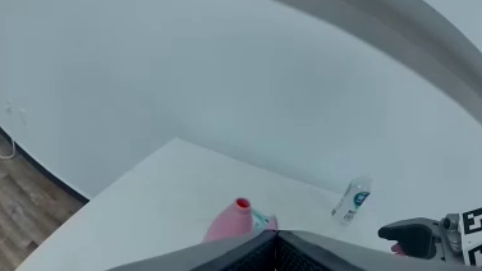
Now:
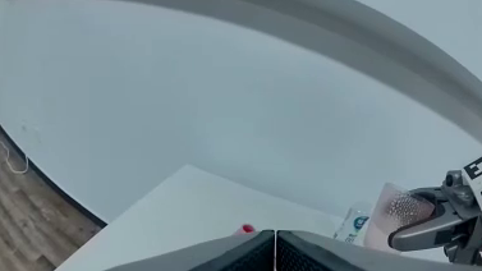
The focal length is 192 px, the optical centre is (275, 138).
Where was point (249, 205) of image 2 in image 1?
[240, 178]
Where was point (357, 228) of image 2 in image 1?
[357, 204]
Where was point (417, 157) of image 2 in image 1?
[415, 133]
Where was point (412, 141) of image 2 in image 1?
[410, 115]
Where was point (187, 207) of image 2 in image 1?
[174, 181]
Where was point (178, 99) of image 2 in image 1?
[164, 68]
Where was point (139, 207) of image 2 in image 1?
[123, 182]
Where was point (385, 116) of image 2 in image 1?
[384, 88]
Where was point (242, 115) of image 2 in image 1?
[233, 84]
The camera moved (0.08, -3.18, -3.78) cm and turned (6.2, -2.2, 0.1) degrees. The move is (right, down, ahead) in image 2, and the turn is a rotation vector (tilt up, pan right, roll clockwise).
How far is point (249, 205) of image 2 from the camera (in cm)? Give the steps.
Match in image 1: (240, 178)
Lens distortion: small
Without the rotation = (240, 178) rotated by (-6.2, 2.2, -0.1) degrees = (247, 200)
Parallax in y = 200 − 205 = -5 px, too small to triangulate
Depth ≈ 62.0 cm
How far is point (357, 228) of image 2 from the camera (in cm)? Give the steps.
Match in image 1: (357, 204)
Lens distortion: too large to triangulate
Depth ≈ 53.5 cm
